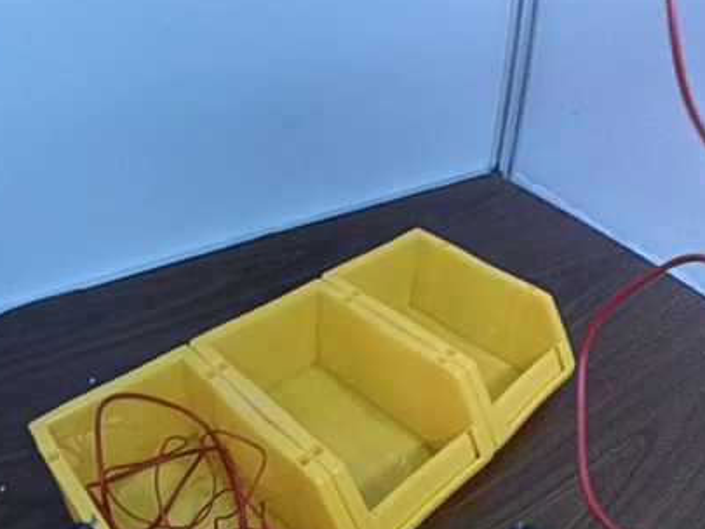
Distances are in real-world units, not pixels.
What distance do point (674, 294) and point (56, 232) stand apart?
0.665m

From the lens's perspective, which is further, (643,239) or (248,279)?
(643,239)

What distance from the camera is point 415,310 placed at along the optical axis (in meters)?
0.547

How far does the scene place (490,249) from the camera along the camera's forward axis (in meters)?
0.655

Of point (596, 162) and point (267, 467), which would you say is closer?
point (267, 467)

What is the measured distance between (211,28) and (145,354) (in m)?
0.316

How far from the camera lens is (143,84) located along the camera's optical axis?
0.516 meters

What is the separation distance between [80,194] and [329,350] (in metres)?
0.291

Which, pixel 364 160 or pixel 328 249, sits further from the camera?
pixel 364 160

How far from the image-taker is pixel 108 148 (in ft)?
1.719

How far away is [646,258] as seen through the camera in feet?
2.166

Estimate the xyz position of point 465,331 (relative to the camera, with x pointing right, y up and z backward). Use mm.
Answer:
(101, -59, -514)

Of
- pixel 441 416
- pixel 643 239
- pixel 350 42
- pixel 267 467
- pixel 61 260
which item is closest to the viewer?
pixel 267 467

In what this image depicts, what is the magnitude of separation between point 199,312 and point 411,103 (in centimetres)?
38.5

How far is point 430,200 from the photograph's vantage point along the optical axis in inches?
29.49

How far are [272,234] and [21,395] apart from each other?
0.329 metres

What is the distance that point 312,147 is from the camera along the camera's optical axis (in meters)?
0.669

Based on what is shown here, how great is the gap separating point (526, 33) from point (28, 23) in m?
0.639

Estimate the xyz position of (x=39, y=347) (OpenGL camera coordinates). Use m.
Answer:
(-0.278, -0.075, -0.467)

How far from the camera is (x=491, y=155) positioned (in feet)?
2.850

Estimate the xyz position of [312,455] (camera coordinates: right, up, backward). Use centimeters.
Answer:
(-2.1, -10.4, -30.7)

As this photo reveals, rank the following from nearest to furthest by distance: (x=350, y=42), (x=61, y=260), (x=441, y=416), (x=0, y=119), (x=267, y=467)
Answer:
(x=267, y=467)
(x=441, y=416)
(x=0, y=119)
(x=61, y=260)
(x=350, y=42)

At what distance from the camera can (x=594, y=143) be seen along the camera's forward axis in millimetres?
743
